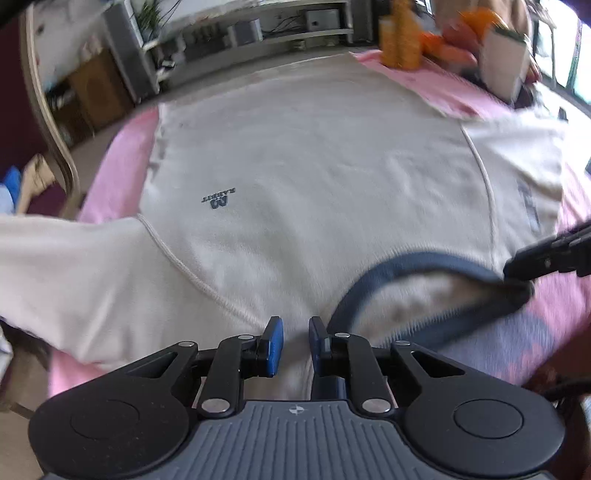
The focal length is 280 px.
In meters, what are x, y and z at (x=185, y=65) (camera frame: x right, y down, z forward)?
(-0.855, -1.484, 1.567)

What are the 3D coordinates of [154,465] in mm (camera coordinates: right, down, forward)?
(-28, 39, 36)

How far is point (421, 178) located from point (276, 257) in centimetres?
14.7

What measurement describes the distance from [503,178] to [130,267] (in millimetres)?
367

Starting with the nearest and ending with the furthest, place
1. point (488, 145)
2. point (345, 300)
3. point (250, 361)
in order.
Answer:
point (250, 361)
point (345, 300)
point (488, 145)

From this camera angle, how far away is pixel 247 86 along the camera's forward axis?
40.1 cm

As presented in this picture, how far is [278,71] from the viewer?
1.365ft

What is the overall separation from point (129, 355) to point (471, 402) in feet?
0.661

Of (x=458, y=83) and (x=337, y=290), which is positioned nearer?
(x=337, y=290)

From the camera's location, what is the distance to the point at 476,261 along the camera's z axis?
0.541 ft

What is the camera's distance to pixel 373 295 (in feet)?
0.531

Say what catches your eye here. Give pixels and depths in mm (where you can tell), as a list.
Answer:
- wooden chair [48,122]
- pink cloth [110,177]: 317 mm
- cream T-shirt [314,177]: 236 mm
- small dark logo [218,201]: 235 mm

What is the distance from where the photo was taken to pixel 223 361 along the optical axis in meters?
0.081

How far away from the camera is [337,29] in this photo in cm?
156.0

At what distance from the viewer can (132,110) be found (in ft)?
5.277

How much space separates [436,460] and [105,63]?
2.308 metres

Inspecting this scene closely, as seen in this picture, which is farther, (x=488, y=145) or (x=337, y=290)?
(x=488, y=145)

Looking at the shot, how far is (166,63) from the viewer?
1.513 m
